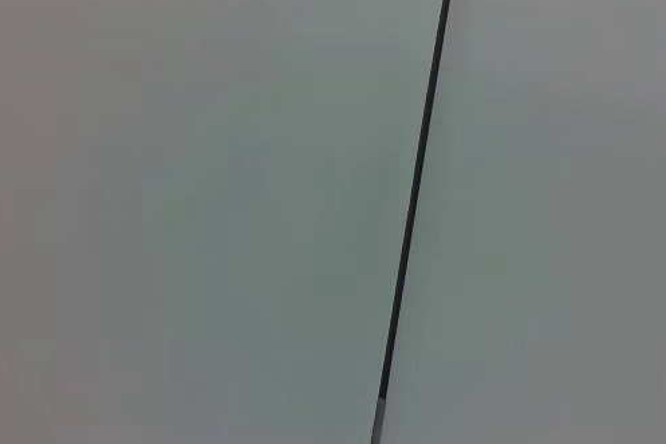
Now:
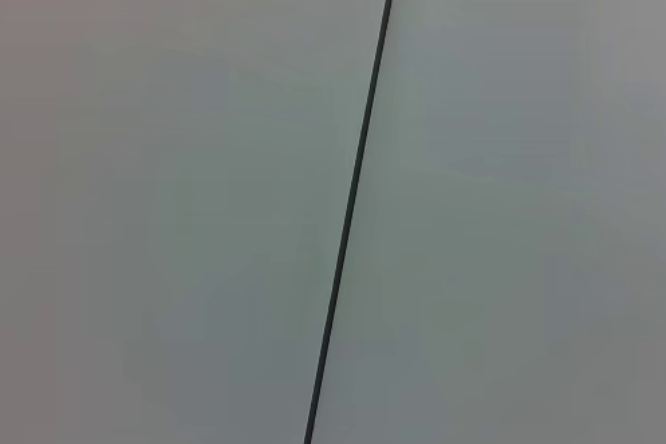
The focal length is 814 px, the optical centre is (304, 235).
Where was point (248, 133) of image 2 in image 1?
[308, 20]
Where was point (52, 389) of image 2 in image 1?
[101, 315]
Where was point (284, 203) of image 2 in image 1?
[352, 100]
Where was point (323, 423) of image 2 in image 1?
[403, 348]
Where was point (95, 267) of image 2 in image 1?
[141, 179]
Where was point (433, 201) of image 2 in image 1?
[526, 93]
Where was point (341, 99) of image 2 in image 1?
out of view
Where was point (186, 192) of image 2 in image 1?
[240, 91]
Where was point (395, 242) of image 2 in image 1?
[482, 141]
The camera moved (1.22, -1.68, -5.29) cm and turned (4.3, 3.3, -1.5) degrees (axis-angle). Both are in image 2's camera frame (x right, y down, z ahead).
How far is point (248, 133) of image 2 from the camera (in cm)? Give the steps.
Match in image 1: (308, 20)
Lens distortion: small
Without the rotation = (308, 20) rotated by (-4.3, -3.3, 1.5) degrees = (266, 84)
Shift in y = 84 − 133 = -49 px
Pixels from centre = 84 − 235 = -151 px
Depth = (focal length × move down − pixels from centre × move ahead) / shift = (814 × (-1.68) − (-151) × (-5.29)) / (-49) = (-1367.52 − 798.79) / (-49) = -2166.31 / (-49) = 44.2 cm
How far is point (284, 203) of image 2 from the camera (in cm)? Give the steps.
Match in image 1: (352, 100)
Lens distortion: small
Without the rotation = (352, 100) rotated by (-4.3, -3.3, 1.5) degrees = (307, 163)
Shift in y = 163 − 203 = -40 px
Pixels from centre = 163 − 235 = -72 px
Depth = (focal length × move down − pixels from centre × move ahead) / shift = (814 × (-1.68) − (-72) × (-5.29)) / (-40) = (-1367.52 − 380.88) / (-40) = -1748.4 / (-40) = 43.7 cm
